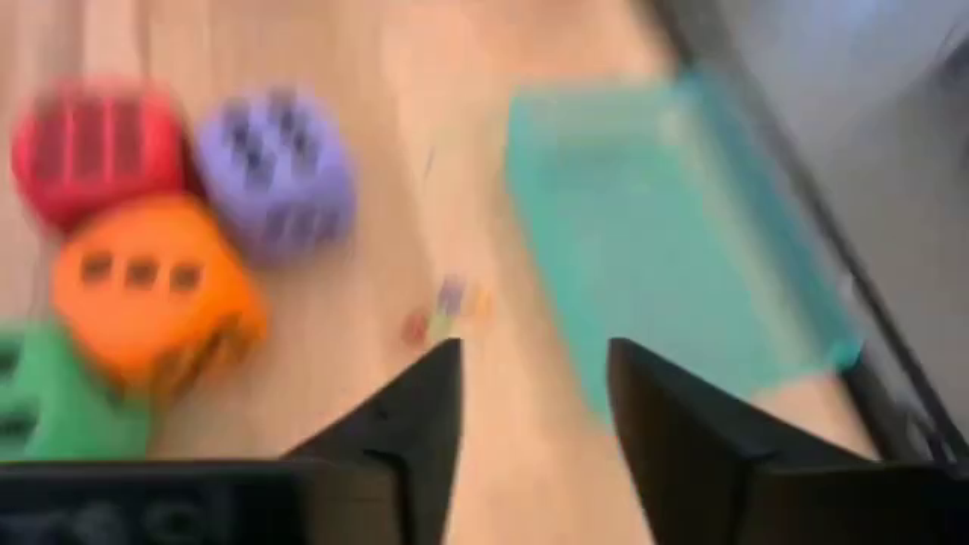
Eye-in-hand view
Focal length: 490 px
<question>If the green die at (68,421) were pushed toward the left edge of the photo, would it get horizontally farther from the purple die at (274,161)?</question>
<answer>yes</answer>
<question>Interpolating halfway from the purple die at (274,161) toward the green die at (68,421), is the new point to the left or right of where you started?</question>
<answer>left</answer>
